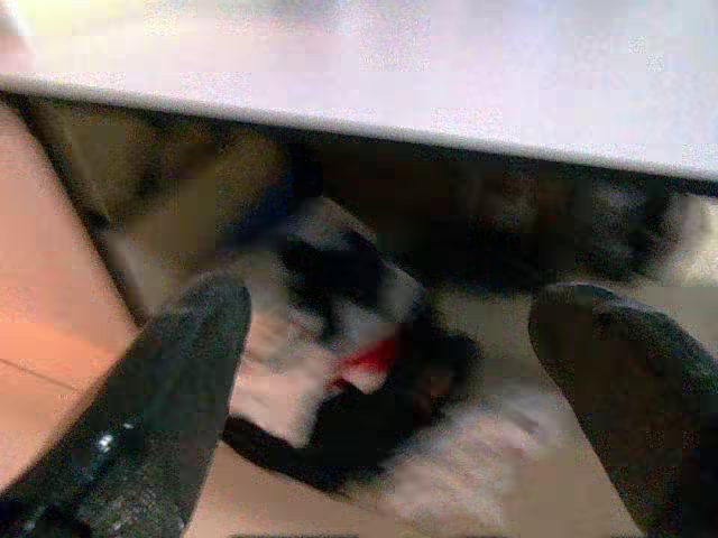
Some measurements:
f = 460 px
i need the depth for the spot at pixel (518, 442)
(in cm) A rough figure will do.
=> Looking through the camera, the spot at pixel (518, 442) is about 82 cm away.
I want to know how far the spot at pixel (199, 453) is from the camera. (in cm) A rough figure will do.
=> In camera coordinates, the spot at pixel (199, 453) has a depth of 7 cm.
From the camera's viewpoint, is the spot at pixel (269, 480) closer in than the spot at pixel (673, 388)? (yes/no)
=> no
